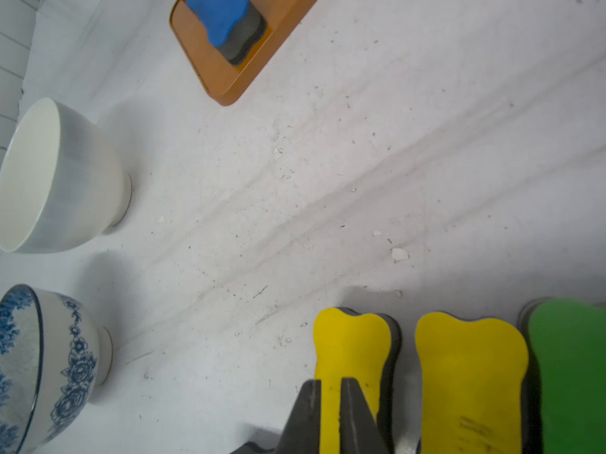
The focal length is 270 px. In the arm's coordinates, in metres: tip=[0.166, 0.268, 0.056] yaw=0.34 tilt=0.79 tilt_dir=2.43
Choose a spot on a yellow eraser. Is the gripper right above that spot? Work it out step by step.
Yellow eraser: pixel (348, 345)
Going straight down, the gripper lands at: (356, 377)
Offset right in the picture ≈ -0.003 m
Offset up in the picture ≈ 0.012 m
Picture right, in the arm's axes = (cos(yaw), sin(yaw)) = (cos(0.34), sin(0.34)) = (0.943, 0.333)
Picture up, in the arm's axes = (-sin(yaw), cos(yaw)) = (-0.333, 0.943)
Move = offset right × picture right + offset up × picture up = -0.003 × (0.943, 0.333) + 0.012 × (-0.333, 0.943) = (-0.007, 0.010) m
Goal = tip + move = (0.166, 0.268) + (-0.007, 0.010) = (0.159, 0.278) m
Length of the move = √((-0.007)² + 0.010²) = 0.012 m
Lined up (within 0.02 m)? 0.012 < 0.02, so yes
